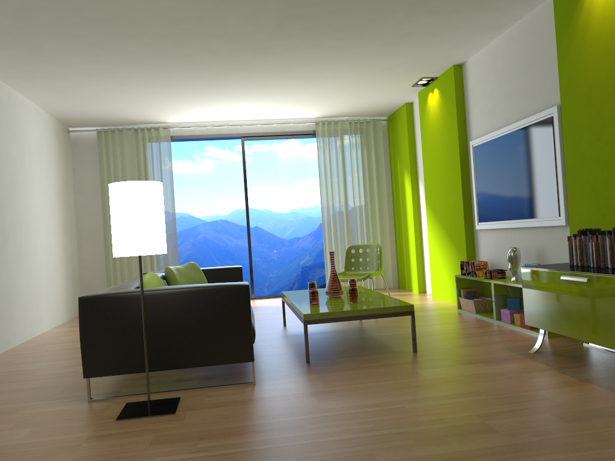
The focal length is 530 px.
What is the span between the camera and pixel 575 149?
151 inches

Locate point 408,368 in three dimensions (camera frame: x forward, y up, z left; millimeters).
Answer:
(3410, -886, -644)

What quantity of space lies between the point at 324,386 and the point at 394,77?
406 centimetres

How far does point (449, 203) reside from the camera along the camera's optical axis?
6.09 metres

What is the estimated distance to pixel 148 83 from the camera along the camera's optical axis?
569 cm

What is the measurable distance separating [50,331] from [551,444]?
5.60 metres

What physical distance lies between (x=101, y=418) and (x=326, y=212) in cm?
544

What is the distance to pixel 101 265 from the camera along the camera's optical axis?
7.59 metres

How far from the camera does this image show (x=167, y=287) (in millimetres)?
3290

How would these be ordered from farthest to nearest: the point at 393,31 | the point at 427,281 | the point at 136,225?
the point at 427,281
the point at 393,31
the point at 136,225

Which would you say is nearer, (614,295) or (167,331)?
(614,295)

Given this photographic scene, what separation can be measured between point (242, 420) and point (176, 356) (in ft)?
2.45

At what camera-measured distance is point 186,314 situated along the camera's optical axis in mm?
3202

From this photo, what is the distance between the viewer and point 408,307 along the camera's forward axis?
12.6 feet

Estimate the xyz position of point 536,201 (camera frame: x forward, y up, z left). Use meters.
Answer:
(4.50, 0.24, -1.93)

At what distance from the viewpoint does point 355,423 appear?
250 centimetres

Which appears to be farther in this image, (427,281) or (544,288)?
(427,281)

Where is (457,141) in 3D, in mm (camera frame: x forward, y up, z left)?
(5781, 962, -1626)

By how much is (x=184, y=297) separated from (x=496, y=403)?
1.83 meters

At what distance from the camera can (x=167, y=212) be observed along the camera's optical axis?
7.60 meters

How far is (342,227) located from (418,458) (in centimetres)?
598

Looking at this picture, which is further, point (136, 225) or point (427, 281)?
point (427, 281)

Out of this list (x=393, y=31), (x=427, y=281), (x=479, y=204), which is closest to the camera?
(x=393, y=31)
